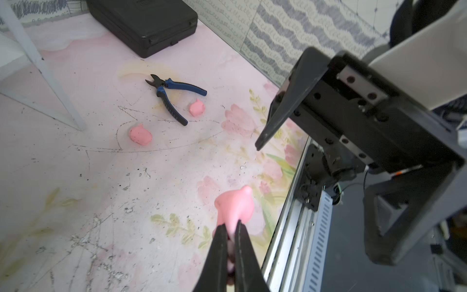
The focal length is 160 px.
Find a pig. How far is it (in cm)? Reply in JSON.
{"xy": [236, 205], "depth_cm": 9.4}
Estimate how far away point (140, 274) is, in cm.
26.1
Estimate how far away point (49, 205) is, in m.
0.257
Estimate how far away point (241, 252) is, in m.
0.073
